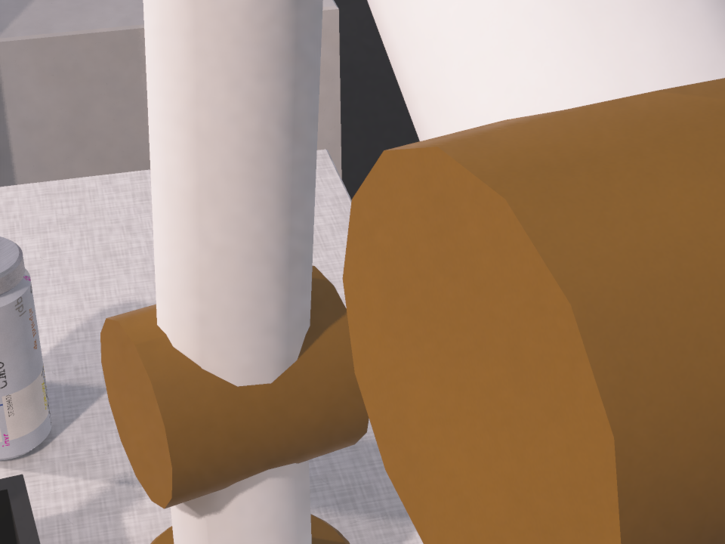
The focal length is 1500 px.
measured depth of the spot at 25,122: 2266 millimeters.
farther from camera (the spot at 155,211 vs the spot at 670,378): The spot at 155,211.
estimated 3D distance, the spot at 670,378 to the spot at 225,482: 514 millimeters.
the spot at 563,41 camera depth: 290 millimeters.
closer one (the spot at 225,482, the spot at 20,82): The spot at 225,482.
range the spot at 251,536 to the spot at 20,82: 1589 millimeters.
the spot at 251,536 camera range: 766 millimeters.
